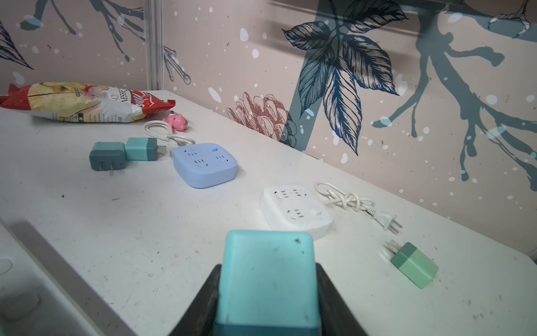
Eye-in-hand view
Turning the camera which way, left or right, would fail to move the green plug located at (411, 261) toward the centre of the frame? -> left
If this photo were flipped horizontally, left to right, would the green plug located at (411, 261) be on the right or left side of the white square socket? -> left
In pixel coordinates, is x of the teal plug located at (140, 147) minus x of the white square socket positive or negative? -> negative
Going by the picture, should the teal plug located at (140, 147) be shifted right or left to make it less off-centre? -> right
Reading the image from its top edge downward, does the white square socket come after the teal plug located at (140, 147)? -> yes
